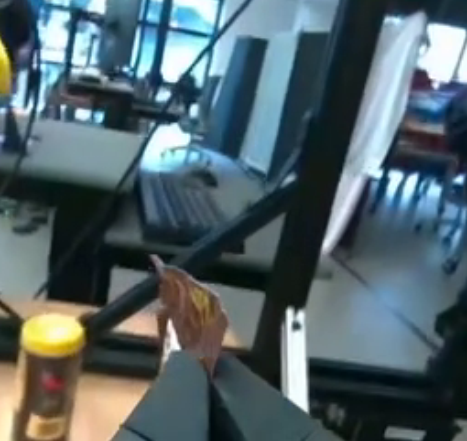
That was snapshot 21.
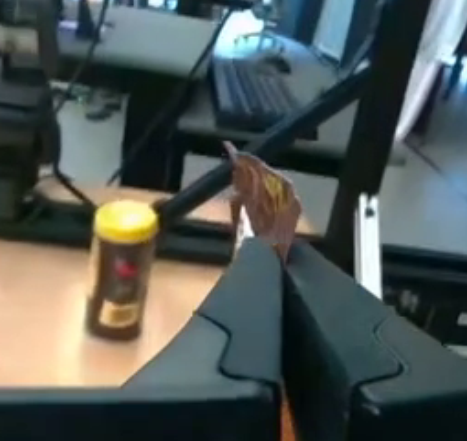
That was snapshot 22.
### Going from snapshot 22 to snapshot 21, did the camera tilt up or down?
Up

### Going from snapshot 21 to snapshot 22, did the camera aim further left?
Yes

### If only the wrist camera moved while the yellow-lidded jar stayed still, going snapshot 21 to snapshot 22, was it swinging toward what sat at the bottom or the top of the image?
The bottom

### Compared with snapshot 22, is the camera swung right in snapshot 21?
Yes

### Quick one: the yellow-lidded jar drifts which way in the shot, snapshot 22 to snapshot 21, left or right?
Left

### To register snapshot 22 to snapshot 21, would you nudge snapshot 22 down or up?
Down

